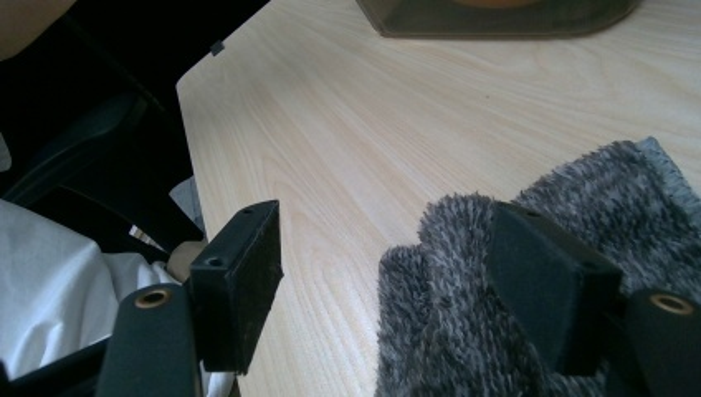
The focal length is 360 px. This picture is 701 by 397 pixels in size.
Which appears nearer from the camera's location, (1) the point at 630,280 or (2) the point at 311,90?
(1) the point at 630,280

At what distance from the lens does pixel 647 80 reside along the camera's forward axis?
167 millimetres

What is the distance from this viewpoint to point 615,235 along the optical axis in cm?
11.4

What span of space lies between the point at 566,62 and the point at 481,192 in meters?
0.093

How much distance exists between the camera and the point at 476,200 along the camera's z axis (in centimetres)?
13.5

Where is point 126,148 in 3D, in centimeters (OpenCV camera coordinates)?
(-27.6, -6.2, 44.1)

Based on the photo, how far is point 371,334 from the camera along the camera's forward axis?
0.163m

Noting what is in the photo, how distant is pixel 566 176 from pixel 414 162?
0.091 metres

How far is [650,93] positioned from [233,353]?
200 mm

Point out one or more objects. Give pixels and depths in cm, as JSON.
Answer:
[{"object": "grey cloth", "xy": [458, 286], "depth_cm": 11.4}]

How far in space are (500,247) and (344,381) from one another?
10.3cm

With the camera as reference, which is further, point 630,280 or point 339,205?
point 339,205

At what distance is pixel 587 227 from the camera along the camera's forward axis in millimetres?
118

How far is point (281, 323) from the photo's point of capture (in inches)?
7.55

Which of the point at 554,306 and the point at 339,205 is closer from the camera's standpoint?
the point at 554,306

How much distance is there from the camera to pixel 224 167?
0.323m

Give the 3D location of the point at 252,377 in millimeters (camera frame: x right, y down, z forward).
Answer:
(-50, 91, 182)

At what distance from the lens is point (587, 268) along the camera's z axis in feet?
0.208
